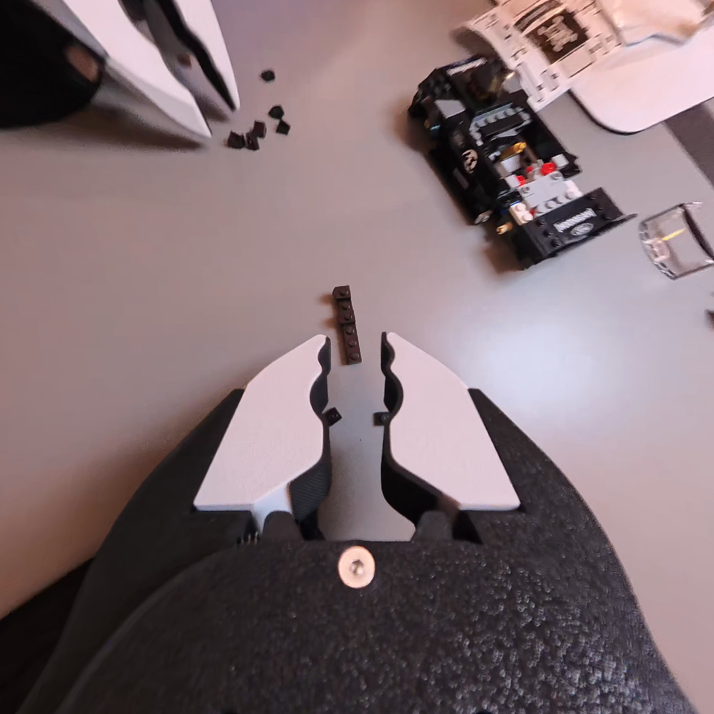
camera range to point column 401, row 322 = 193mm
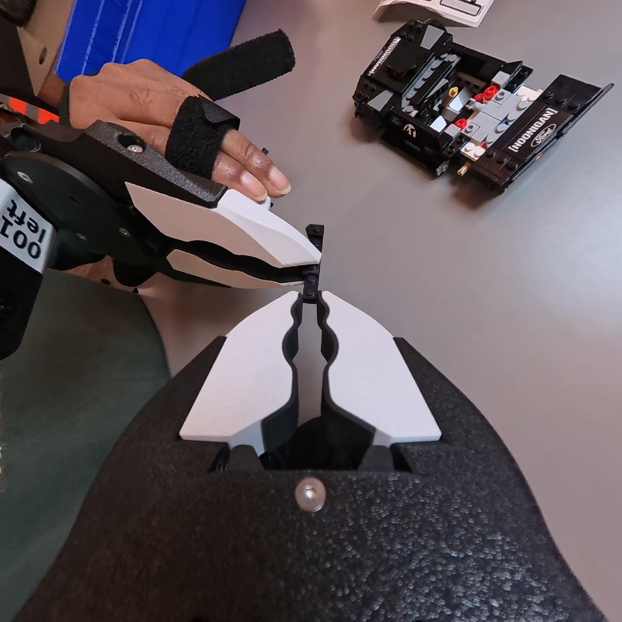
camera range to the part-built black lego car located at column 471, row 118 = 186mm
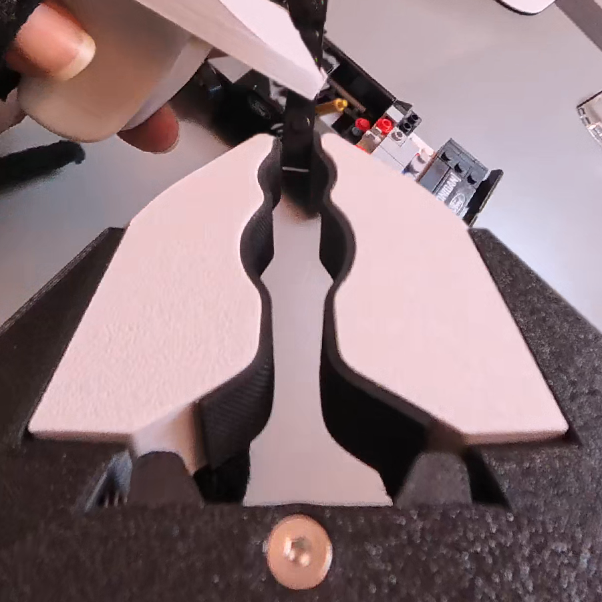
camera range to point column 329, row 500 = 214mm
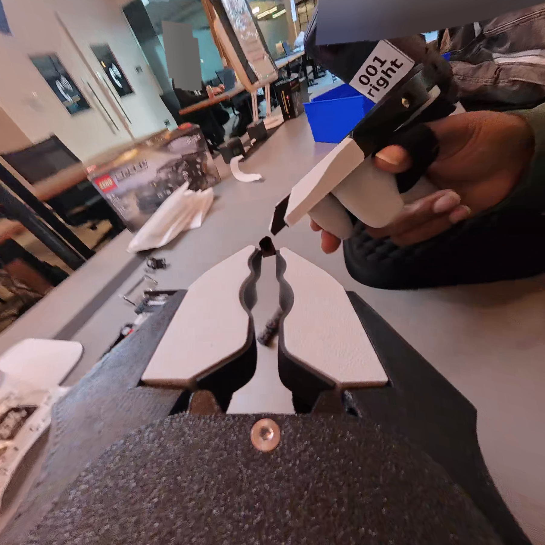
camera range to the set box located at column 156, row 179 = 552mm
